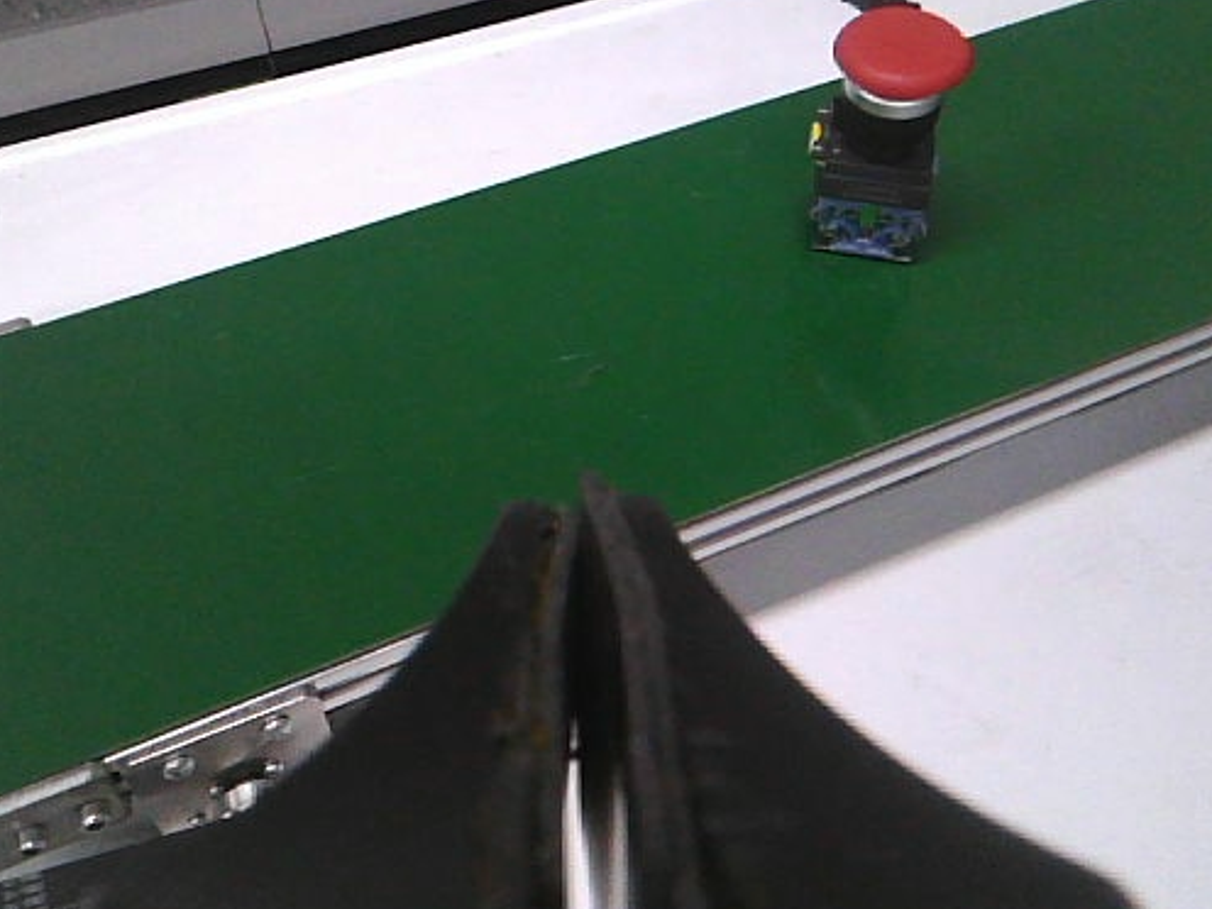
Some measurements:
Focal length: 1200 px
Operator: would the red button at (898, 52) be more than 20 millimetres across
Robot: Yes.
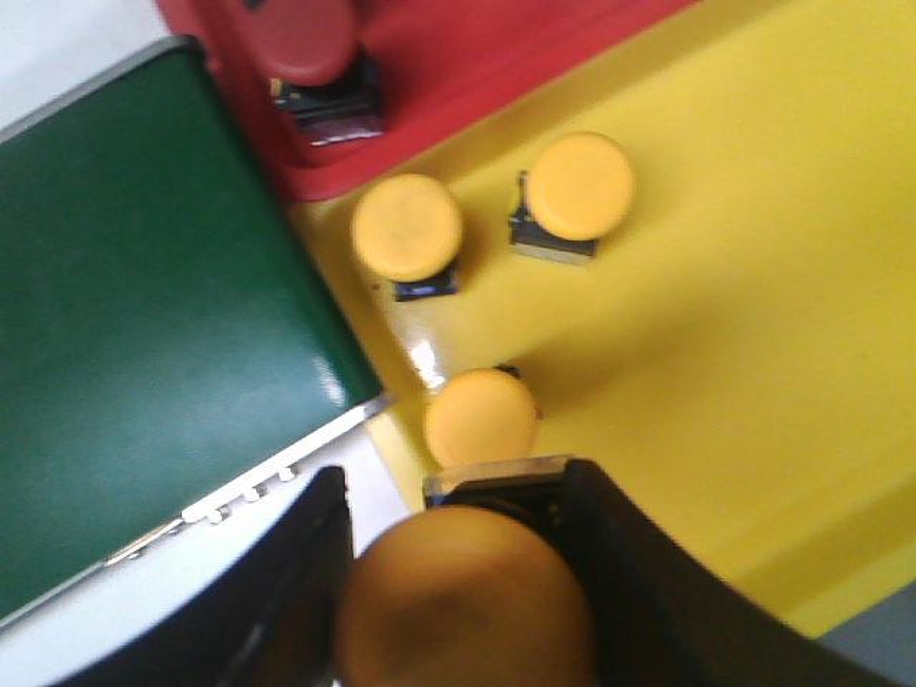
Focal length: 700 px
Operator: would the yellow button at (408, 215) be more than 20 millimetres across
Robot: Yes.
